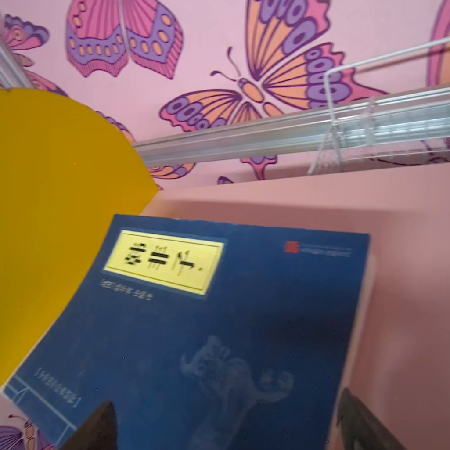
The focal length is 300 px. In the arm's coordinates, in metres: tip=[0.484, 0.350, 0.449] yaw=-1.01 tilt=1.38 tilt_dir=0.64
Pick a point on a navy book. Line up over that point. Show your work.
Navy book: pixel (201, 330)
Going straight down, the gripper lands at: (248, 445)
Offset right in the image ≈ -0.018 m
Offset up in the image ≈ 0.047 m
Image right, in the arm's axes = (cos(yaw), sin(yaw)) = (cos(-1.01), sin(-1.01)) = (0.532, -0.847)
Image up, in the arm's axes = (-sin(yaw), cos(yaw)) = (0.847, 0.532)
Move = offset right * image right + offset up * image up = -0.018 * (0.532, -0.847) + 0.047 * (0.847, 0.532) = (0.030, 0.040) m
Goal = tip + move = (0.484, 0.350) + (0.030, 0.040) = (0.514, 0.390) m
Length of the move = sqrt(0.030^2 + 0.040^2) = 0.050 m
Already lined up (within 0.02 m)? 0.050 >= 0.02, so no
